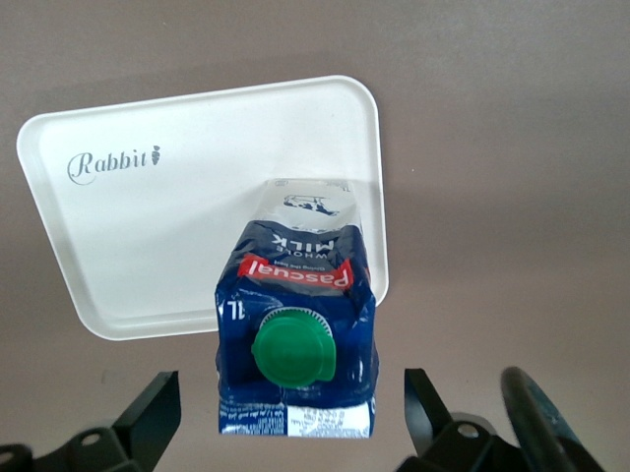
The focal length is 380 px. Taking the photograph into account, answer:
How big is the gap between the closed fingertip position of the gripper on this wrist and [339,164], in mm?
212

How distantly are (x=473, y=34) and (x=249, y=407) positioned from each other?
12.43 inches

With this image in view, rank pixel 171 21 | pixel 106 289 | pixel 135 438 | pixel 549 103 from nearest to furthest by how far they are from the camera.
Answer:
1. pixel 135 438
2. pixel 171 21
3. pixel 549 103
4. pixel 106 289

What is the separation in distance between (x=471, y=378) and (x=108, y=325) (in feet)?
1.274

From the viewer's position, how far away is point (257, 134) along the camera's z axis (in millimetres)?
326

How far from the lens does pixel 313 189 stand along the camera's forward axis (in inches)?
12.01

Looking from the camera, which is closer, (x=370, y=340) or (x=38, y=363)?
(x=370, y=340)

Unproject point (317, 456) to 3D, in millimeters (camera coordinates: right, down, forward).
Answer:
(0, 265, 456)

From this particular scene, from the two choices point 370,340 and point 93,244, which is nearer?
point 370,340

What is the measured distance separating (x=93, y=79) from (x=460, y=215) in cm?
34.1

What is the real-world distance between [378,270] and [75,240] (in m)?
0.288

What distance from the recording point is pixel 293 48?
0.306 meters

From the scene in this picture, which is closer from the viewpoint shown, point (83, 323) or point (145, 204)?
point (145, 204)

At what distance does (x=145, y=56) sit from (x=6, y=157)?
15.8 centimetres

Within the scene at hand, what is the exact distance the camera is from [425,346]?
40.3 cm

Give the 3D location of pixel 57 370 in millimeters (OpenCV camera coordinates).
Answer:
(-282, 144, 409)

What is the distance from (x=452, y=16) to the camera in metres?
0.299

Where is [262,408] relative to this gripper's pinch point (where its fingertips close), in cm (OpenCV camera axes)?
(-1.4, 1.6, 0.4)

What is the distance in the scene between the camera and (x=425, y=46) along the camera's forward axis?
30.6cm

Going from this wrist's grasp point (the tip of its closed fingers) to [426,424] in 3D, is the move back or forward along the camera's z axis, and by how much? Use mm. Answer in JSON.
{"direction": "back", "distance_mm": 47}

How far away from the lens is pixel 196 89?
1.038ft

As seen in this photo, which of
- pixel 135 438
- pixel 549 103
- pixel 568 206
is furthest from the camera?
pixel 568 206

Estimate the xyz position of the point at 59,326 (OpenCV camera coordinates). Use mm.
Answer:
(-267, 93, 391)

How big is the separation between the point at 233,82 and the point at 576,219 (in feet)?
1.100

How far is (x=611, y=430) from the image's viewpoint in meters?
0.442

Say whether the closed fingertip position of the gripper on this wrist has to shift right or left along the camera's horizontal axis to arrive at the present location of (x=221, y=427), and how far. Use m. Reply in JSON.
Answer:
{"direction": "left", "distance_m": 0.032}

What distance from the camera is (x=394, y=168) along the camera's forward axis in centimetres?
34.0
